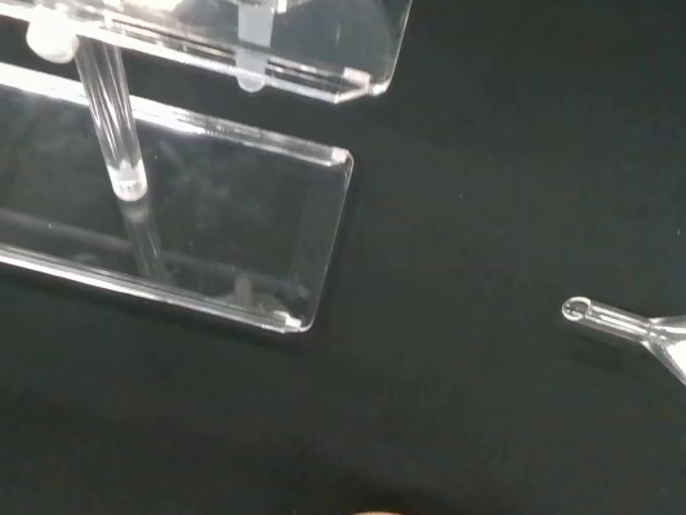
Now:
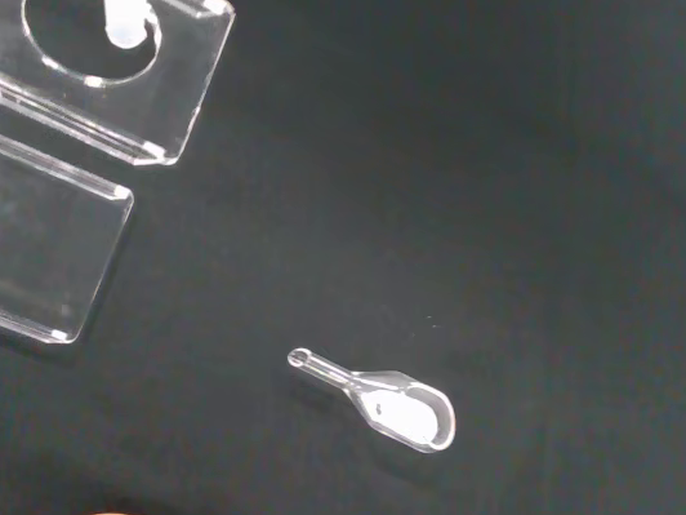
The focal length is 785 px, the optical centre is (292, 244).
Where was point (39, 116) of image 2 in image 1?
[217, 66]
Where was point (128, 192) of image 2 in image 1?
[346, 154]
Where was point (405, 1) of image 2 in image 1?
out of view
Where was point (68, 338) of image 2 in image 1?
[304, 325]
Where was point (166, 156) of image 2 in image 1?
[374, 83]
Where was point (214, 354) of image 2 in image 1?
[470, 322]
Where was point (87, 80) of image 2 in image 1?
[264, 9]
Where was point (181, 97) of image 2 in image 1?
[381, 5]
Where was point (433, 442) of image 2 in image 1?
out of view
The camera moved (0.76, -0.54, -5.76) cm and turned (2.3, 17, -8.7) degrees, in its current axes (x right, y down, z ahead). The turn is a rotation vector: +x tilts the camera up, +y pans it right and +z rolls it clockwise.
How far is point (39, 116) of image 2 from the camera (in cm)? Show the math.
Match in image 1: (217, 66)
Lens distortion: small
With the camera's turn undone = (217, 66) rotated by (-2.3, -17, 8.7) degrees = (-1, 59)
Disparity in y = 59 - 116 = -57 px
Pixels from centre = 59 - 244 = -185 px
Depth = (focal length * move down - pixels from centre * move ahead) / disparity = (785 * (-0.54) - (-185) * (-5.76)) / (-57) = (-423.9 - 1065.6) / (-57) = -1489.5 / (-57) = 26.1 cm
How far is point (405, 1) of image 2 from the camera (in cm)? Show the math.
Match in image 1: out of view, so can't triangulate
Depth by eye ~ 60.3 cm
